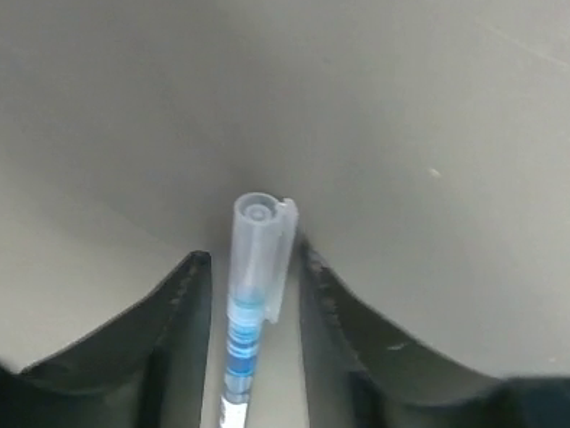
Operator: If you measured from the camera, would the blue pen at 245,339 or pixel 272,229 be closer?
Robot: pixel 272,229
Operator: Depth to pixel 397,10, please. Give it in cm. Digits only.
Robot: 10.4
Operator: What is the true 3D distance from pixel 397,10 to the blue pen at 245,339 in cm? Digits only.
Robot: 9.9
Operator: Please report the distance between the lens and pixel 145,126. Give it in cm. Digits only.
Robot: 12.6
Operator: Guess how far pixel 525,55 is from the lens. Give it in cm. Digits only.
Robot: 10.8
